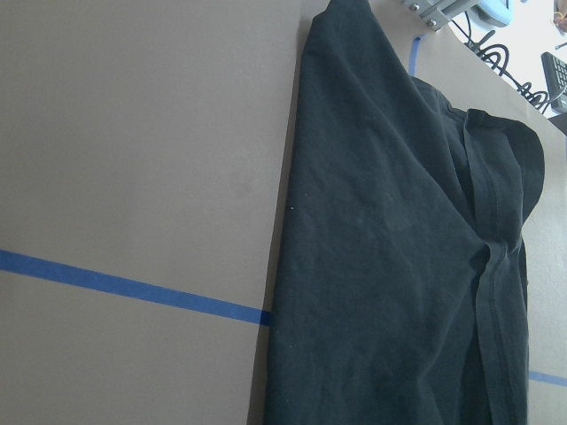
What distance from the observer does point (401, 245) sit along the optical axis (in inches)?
15.22

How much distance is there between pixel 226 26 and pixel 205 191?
0.137 metres

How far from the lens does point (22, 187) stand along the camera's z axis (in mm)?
222

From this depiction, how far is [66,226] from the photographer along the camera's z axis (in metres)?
0.231

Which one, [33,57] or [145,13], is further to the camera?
[145,13]

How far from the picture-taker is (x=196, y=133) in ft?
0.947

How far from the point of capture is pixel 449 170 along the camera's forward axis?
452mm

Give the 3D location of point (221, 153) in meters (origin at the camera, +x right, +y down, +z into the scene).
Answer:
(-0.045, -0.044, 0.298)

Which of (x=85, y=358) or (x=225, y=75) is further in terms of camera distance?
(x=225, y=75)

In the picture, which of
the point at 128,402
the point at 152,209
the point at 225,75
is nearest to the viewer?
the point at 128,402

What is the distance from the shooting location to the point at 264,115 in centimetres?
32.8

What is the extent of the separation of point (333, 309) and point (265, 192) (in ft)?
0.345

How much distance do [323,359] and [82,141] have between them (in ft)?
0.728

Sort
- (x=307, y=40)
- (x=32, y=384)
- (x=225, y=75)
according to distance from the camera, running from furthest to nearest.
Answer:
(x=307, y=40)
(x=225, y=75)
(x=32, y=384)

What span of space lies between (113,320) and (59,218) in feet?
0.214

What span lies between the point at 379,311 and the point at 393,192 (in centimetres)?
11.6

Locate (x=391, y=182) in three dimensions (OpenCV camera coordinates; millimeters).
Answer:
(103, -31, 397)

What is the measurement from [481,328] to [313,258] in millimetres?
235

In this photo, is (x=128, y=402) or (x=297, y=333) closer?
(x=128, y=402)

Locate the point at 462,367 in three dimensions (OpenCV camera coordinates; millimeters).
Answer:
(175, 150, 405)

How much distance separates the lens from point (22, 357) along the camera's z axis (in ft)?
0.682

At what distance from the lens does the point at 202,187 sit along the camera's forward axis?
0.283 metres

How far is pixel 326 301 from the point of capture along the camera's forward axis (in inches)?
12.52
